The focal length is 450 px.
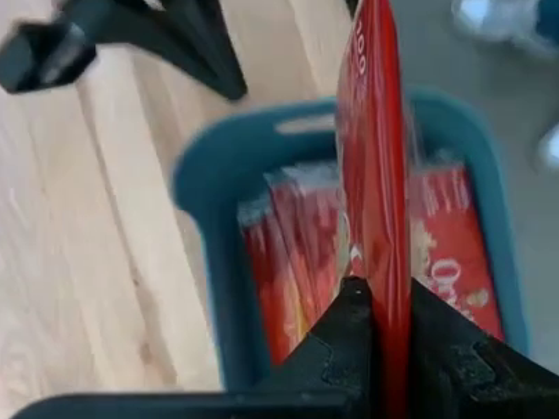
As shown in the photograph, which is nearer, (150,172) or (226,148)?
(226,148)

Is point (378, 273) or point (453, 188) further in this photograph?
point (453, 188)

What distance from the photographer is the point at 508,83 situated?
117.3 centimetres

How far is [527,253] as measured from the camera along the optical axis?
3.713ft

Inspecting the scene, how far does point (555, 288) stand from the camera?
1120 mm

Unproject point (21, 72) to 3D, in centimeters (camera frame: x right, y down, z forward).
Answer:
(-13.3, -7.1, 25.4)

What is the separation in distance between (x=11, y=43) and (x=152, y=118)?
13.9cm

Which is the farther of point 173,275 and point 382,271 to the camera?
point 173,275

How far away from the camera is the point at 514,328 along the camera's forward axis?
243 mm

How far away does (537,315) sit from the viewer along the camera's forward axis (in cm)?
112.0

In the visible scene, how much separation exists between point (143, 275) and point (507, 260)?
10.90 inches

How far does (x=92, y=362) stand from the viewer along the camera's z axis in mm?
378

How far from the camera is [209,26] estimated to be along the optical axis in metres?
0.24

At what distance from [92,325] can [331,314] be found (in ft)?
1.14

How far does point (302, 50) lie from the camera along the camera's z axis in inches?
14.91

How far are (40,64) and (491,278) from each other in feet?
0.93

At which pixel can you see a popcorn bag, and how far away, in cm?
(374,133), 9.1 cm

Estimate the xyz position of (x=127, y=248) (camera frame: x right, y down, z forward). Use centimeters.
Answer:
(-12.1, 3.2, 38.2)
